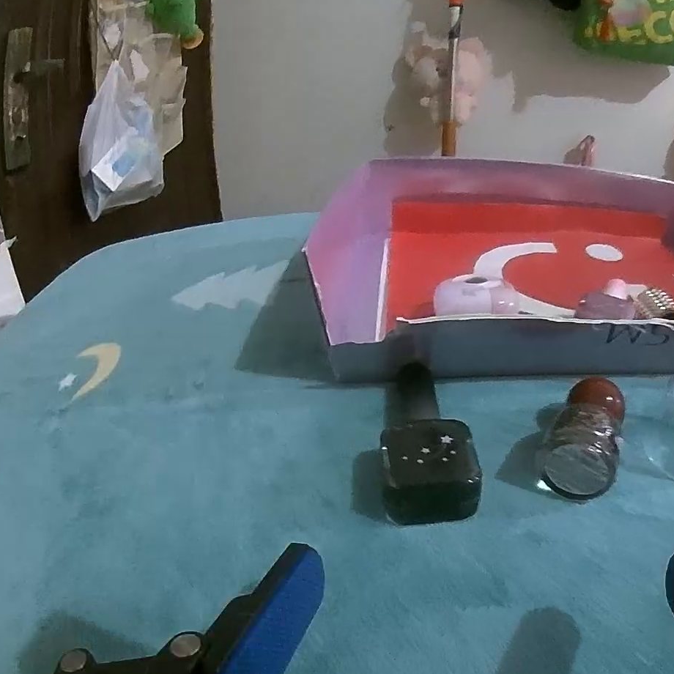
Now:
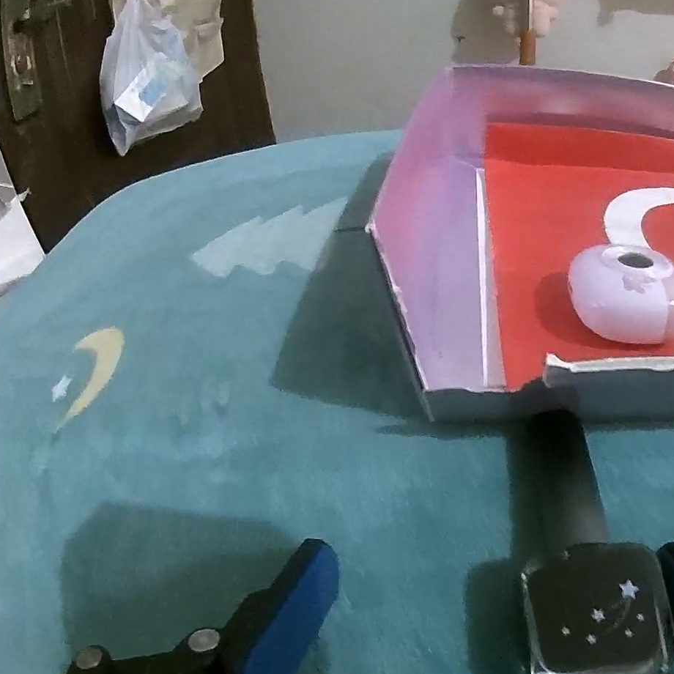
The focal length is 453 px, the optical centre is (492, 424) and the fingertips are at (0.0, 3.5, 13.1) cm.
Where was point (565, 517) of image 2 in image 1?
[413, 413]
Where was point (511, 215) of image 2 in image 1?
[406, 271]
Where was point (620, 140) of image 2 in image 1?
[503, 210]
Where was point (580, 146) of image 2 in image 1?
[469, 217]
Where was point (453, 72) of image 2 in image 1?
[369, 165]
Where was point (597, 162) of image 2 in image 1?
[480, 228]
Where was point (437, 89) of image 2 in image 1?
[354, 179]
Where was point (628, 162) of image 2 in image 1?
[506, 226]
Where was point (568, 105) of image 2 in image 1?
[465, 185]
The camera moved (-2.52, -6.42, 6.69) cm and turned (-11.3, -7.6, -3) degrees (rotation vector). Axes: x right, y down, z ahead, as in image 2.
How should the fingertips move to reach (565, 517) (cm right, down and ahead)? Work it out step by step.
In image 1: (413, 413)
Lens distortion: small
Corrected for the turn = (413, 413) rotated by (11.3, 7.6, 3) degrees = (476, 320)
Parallax in y = 320 - 517 = -197 px
Pixels from centre = 320 - 424 = -104 px
Depth = (focal length * move down - pixels from centre * move ahead) / parallax = (453 * (-6.42) - (-104) * 6.69) / (-197) = (-2908.26 - (-695.76)) / (-197) = -2212.5 / (-197) = 11.2 cm
Right of the camera = (x - centre x) * depth / focal length = (565 - 492) * 11.2 / 453 = 1.8 cm
Down from the camera = (y - centre y) * depth / focal length = (517 - 424) * 11.2 / 453 = 2.3 cm
From the fingertips = (right, down, depth) - fingertips = (1.8, 2.3, 11.2) - (0.0, 3.5, 13.1) = (1.8, -1.2, -1.9) cm
Between the fingers? maybe
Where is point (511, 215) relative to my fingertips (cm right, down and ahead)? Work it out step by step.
In image 1: (406, 271)
Lens distortion: significant, but it mostly cancels in the depth
Corrected for the turn = (406, 271) rotated by (11.3, 7.6, 3) degrees = (473, 163)
Parallax in y = 163 - 215 = -52 px
Pixels from centre = 163 - 424 = -261 px
Depth = (focal length * move down - pixels from centre * move ahead) / parallax = (453 * (-6.42) - (-261) * 6.69) / (-52) = (-2908.26 - (-1746.09)) / (-52) = -1162.17 / (-52) = 22.3 cm
Right of the camera: about 1.0 cm
Down from the camera: about -11.1 cm
From the fingertips = (right, down, depth) - fingertips = (1.0, -11.1, 22.3) - (0.0, 3.5, 13.1) = (1.0, -14.6, 9.2) cm
Between the fingers? no
